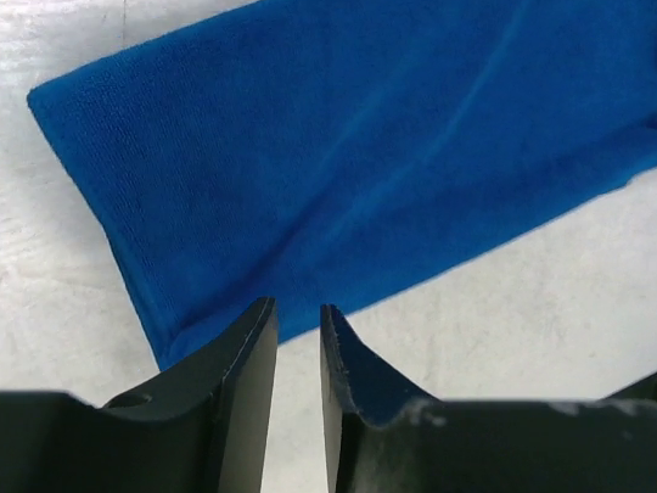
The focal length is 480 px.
Question: Work out whether point 524,168 or point 229,29 is the more distant one. Tell me briefly.
Answer: Seen from the camera, of point 524,168 and point 229,29 the further one is point 524,168.

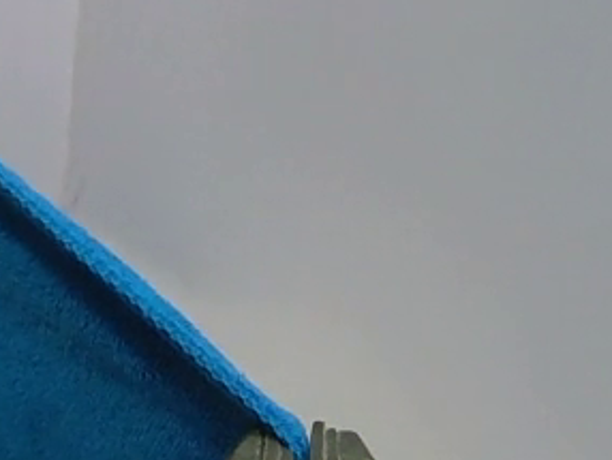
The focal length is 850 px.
Question: Work out whether point 46,379 or point 403,439 is the more distant one. Tell me briefly.
Answer: Seen from the camera, of point 46,379 and point 403,439 the further one is point 403,439.

